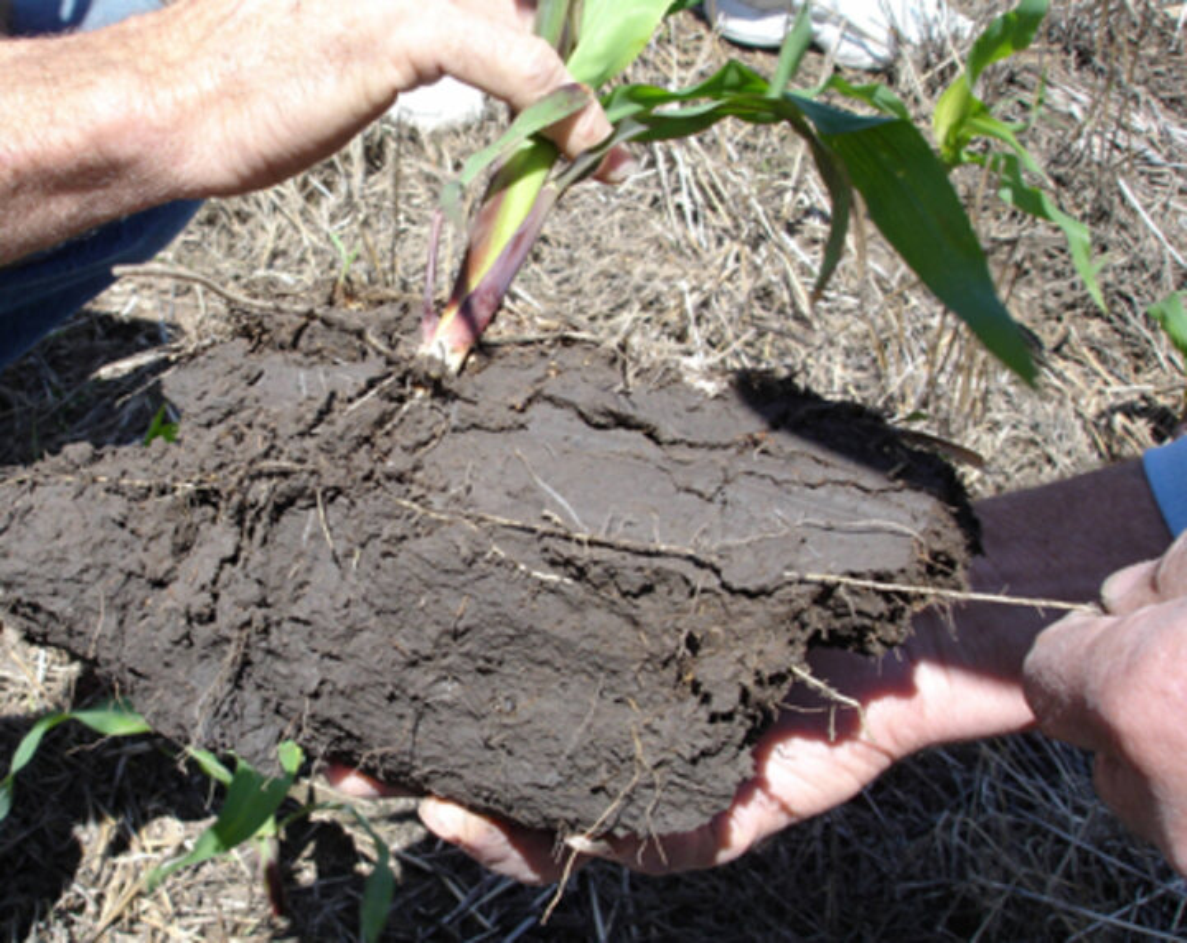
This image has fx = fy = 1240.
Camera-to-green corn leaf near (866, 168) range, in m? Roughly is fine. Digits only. 0.51
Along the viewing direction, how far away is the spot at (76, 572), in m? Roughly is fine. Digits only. 0.53
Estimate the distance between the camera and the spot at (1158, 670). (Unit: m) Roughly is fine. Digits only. 0.42
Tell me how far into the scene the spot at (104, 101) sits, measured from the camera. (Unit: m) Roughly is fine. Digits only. 0.56
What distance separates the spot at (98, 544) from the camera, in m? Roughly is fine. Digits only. 0.53
